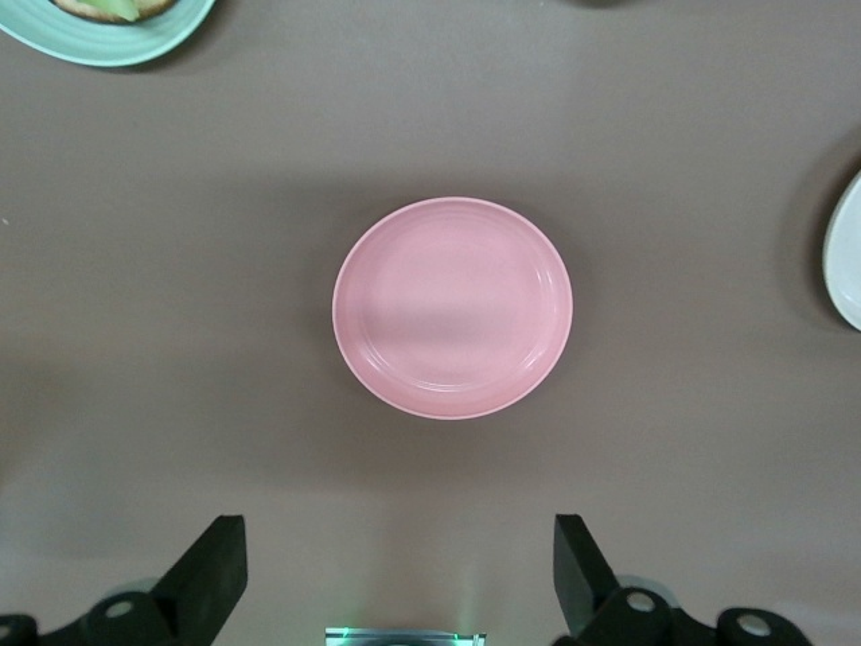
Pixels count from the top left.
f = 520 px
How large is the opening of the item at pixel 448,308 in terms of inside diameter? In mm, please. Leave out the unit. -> 186
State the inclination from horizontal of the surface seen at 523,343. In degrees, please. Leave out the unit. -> 20
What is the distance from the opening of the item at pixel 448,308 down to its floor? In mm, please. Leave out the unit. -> 19
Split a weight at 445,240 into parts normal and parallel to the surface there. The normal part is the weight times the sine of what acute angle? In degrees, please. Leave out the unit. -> 87
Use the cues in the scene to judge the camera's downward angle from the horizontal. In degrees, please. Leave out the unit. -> 67
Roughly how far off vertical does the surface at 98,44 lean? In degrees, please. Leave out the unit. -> 69
